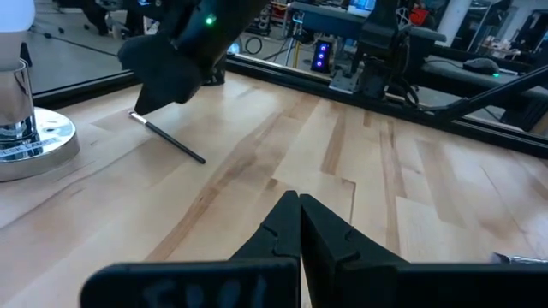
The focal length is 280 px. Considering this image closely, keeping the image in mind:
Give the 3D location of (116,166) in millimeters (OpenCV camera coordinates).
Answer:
(-156, 10, 269)

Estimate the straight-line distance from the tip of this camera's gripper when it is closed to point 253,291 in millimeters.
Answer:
74

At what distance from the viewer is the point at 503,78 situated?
0.813m

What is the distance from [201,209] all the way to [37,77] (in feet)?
9.699

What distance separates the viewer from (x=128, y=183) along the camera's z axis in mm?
253

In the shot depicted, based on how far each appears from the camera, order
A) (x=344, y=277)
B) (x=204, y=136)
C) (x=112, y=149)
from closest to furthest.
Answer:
1. (x=344, y=277)
2. (x=112, y=149)
3. (x=204, y=136)

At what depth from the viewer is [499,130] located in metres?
0.526

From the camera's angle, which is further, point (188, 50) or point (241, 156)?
point (241, 156)

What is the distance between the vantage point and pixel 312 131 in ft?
1.358

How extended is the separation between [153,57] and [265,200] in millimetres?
159

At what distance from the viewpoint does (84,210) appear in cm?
21.9

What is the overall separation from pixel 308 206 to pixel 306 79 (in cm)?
55.2

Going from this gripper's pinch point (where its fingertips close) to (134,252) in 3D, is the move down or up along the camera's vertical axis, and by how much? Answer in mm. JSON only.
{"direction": "down", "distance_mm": 50}

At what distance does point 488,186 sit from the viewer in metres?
0.363

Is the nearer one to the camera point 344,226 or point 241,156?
point 344,226

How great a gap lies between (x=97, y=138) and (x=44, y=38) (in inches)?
161.56

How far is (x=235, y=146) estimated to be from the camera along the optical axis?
1.102 feet

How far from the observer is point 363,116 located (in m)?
0.505

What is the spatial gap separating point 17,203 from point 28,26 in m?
0.134

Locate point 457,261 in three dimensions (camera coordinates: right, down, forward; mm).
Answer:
(158, 92, 240)

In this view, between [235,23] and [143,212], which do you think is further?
[235,23]

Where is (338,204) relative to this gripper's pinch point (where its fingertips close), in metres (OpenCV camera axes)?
(0.052, 0.029, 0.168)

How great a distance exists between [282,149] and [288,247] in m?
0.289

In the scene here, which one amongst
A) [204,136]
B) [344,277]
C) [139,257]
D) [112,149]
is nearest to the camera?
[344,277]

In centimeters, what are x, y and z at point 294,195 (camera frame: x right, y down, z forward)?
(0.7, 1.4, 10.2)

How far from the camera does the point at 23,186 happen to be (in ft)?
0.744

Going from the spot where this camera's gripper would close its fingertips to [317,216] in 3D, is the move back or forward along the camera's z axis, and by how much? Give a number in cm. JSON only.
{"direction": "back", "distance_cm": 2.7}
